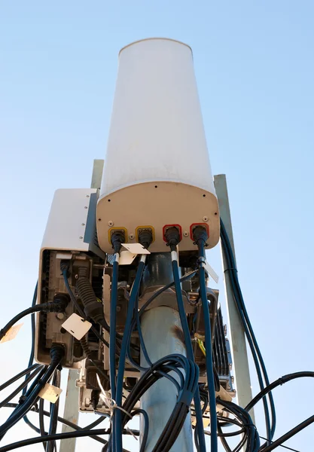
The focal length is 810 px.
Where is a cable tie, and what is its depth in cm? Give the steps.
Pixel: (110, 401)
Edges: (96, 375), (130, 418)
Size in pixels = sqrt((130 - 96)^2 + (418 - 375)^2) = 55 px
Actual size ≈ 12.1 cm
Distance from the camera = focal length * actual size / size in pixels = 810 * 12.1 / 55 = 178.2 cm
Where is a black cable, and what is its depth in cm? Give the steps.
Pixel: (248, 331)
Edges: (221, 219), (270, 439)
Size in pixels = sqrt((270 - 221)^2 + (439 - 219)^2) = 225 px
Actual size ≈ 67.8 cm
Distance from the camera = focal length * actual size / size in pixels = 810 * 67.8 / 225 = 244.1 cm
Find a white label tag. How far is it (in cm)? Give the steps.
Pixel: (77, 326)
Edges: (65, 322), (87, 331)
Size in pixels = sqrt((87 - 65)^2 + (331 - 322)^2) = 24 px
Actual size ≈ 6.3 cm
Distance from the camera = focal length * actual size / size in pixels = 810 * 6.3 / 24 = 212.6 cm
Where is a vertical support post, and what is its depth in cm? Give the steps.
Pixel: (232, 305)
Edges: (221, 174), (252, 418)
Size in pixels = sqrt((252 - 221)^2 + (418 - 174)^2) = 246 px
Actual size ≈ 73.9 cm
Distance from the camera = focal length * actual size / size in pixels = 810 * 73.9 / 246 = 243.3 cm
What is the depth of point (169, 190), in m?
1.978
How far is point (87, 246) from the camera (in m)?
2.167
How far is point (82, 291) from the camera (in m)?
2.129
